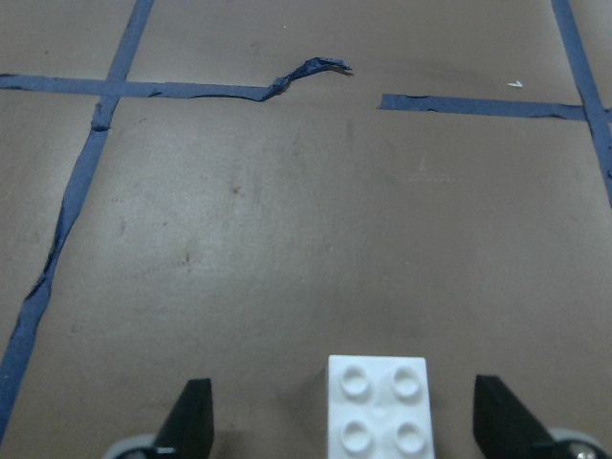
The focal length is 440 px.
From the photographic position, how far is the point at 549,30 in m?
0.248

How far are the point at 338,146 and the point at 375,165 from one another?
0.79 inches

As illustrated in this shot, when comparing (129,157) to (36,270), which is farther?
(129,157)

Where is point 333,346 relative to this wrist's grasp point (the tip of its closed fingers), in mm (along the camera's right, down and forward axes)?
(-2, -14, 7)

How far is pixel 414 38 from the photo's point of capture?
24.4cm

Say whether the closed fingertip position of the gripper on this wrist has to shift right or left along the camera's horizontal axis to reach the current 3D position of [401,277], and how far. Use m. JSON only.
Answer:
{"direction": "right", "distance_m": 0.026}

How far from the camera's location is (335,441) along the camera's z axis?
5.30 inches

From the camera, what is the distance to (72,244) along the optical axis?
0.612ft

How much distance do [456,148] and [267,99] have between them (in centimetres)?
9.6

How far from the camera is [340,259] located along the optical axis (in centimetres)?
18.4

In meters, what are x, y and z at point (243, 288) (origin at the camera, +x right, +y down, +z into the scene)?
(-0.026, 0.024, 0.178)

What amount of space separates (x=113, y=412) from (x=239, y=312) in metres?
0.056

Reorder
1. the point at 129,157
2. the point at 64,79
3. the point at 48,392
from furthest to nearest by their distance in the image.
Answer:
the point at 64,79 → the point at 129,157 → the point at 48,392

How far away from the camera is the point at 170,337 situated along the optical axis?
16.9 centimetres

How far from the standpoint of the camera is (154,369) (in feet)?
0.537

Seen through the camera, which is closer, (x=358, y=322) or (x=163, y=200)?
(x=358, y=322)

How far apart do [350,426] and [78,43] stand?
9.36 inches

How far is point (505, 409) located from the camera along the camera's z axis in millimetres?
123

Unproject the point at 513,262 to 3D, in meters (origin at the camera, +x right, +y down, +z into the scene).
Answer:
(0.085, 0.014, 0.183)

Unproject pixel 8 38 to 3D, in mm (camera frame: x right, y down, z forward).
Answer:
(-166, -106, 244)

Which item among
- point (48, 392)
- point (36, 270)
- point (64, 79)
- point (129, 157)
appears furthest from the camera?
point (64, 79)

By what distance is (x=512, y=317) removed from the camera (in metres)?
0.173

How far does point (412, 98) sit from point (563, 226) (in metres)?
0.093

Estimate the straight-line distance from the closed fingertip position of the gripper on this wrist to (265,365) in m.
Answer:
0.029

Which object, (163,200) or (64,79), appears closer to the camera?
(163,200)

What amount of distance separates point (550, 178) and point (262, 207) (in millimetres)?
131

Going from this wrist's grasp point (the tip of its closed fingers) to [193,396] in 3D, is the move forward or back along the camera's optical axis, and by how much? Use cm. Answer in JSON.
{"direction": "back", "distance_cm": 2.6}
